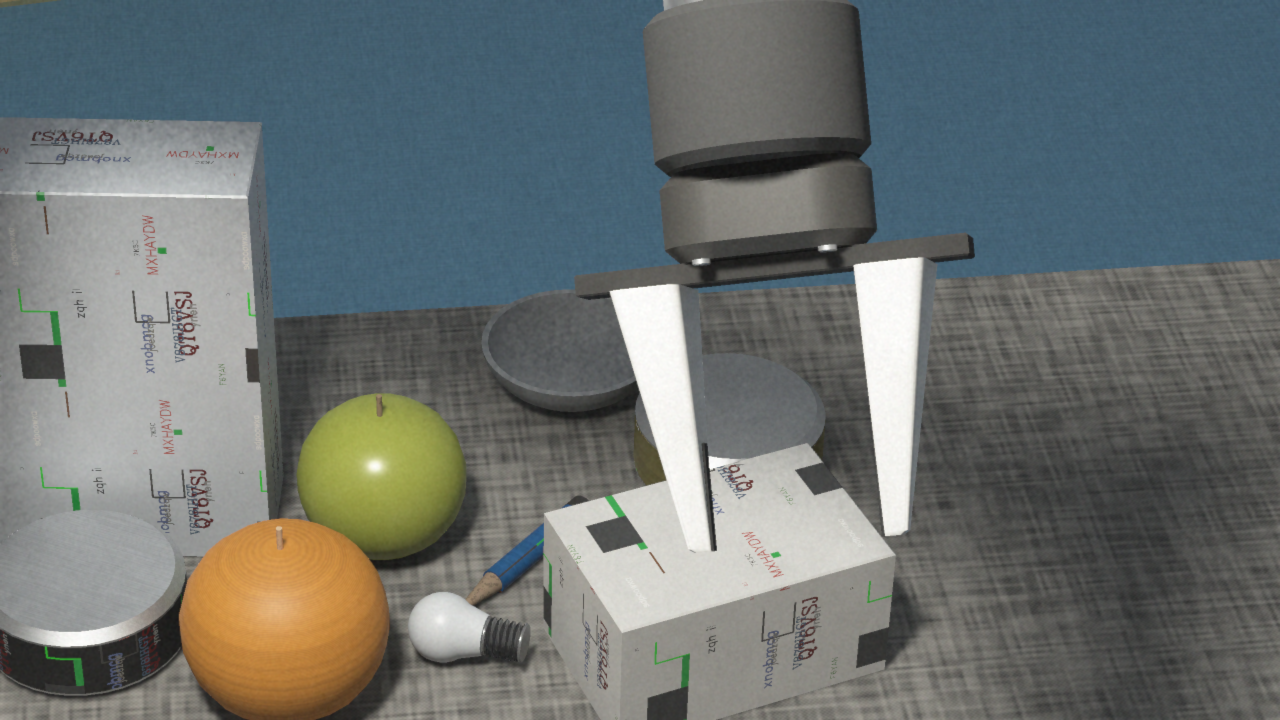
How far back from the lens is the bowl near (560,351)?
[A] 3.1 m
[B] 1.4 m
[C] 0.6 m
B
What is the depth value of the box near (722,607)?
[A] 1.2 m
[B] 2.0 m
[C] 3.5 m
[D] 6.0 m
A
What is the distance between the camera and the bulb near (463,631)?
[A] 0.6 m
[B] 1.2 m
B
Which one is closer up, point (507,408) or point (250,575)?
[A] point (507,408)
[B] point (250,575)
B
Point (331,177) is further than point (867,618) by how much?
[A] 11.3 m
[B] 5.8 m
[C] 1.5 m
[D] 3.0 m
C
Depth reading at the can near (89,602)?
[A] 5.7 m
[B] 2.6 m
[C] 1.2 m
C
